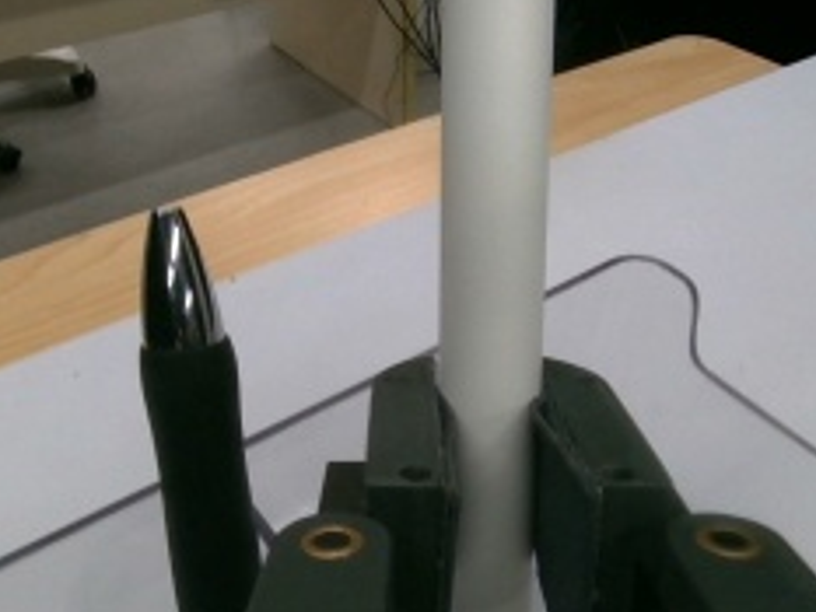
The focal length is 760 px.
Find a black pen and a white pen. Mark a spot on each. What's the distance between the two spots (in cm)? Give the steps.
Black pen: at (194, 470), depth ~ 9.3 cm
White pen: at (495, 225), depth ~ 8.6 cm
Difference across the image ~ 4.6 cm
Depth difference = 9.3 - 8.6 = 0.7 cm
Distance = sqrt(difference across the image**2 + depth difference**2) = sqrt(4.6**2 + 0.7**2) = 4.7 cm
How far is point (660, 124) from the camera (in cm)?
38.9
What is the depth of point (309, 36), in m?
1.814
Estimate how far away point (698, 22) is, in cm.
116.7
